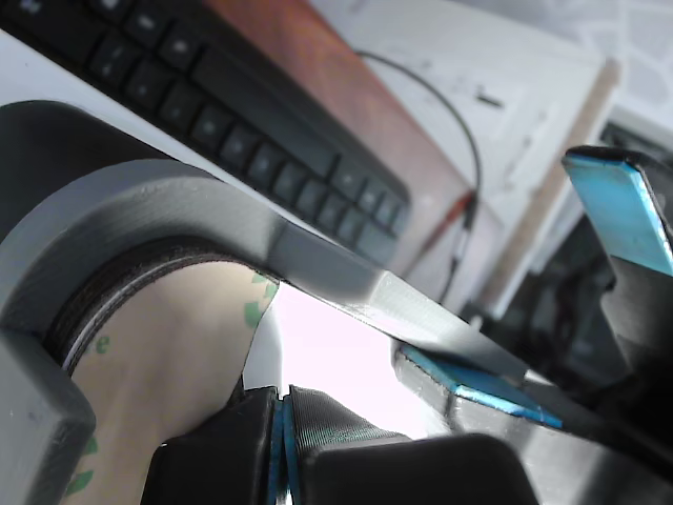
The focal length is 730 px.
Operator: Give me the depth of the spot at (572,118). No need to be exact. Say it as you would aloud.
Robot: one hundred eighty-six centimetres
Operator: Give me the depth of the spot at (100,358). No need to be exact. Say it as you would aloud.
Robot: nine centimetres
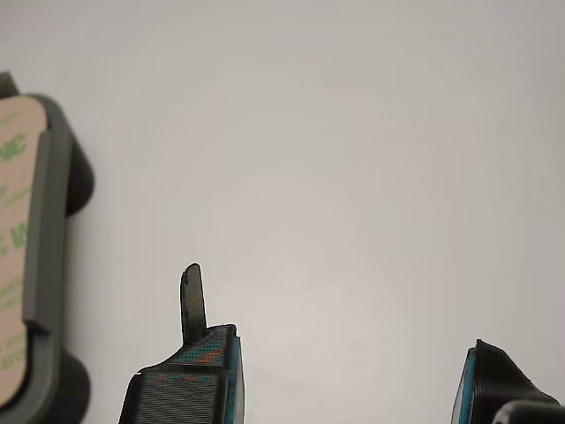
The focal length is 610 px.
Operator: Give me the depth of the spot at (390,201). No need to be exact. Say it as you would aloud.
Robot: twenty-nine centimetres
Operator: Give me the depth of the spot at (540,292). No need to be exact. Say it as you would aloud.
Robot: twenty-seven centimetres
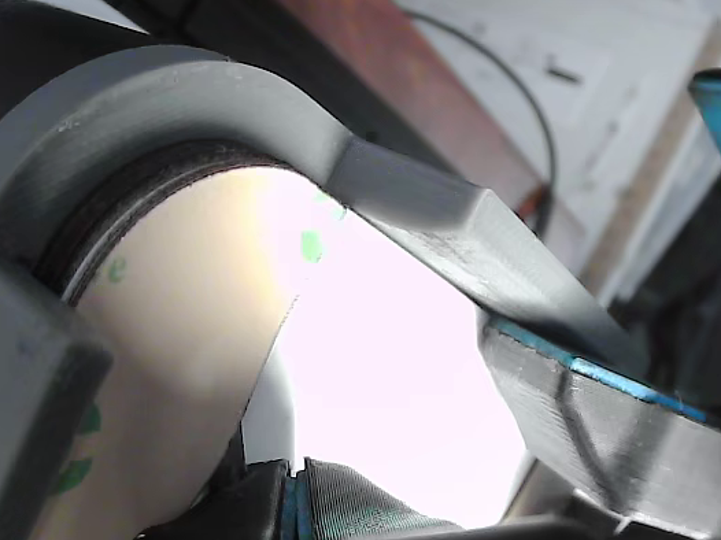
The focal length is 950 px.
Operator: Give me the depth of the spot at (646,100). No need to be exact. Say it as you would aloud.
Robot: one hundred eighty-four centimetres
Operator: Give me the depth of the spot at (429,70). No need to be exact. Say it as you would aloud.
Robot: seventy-two centimetres
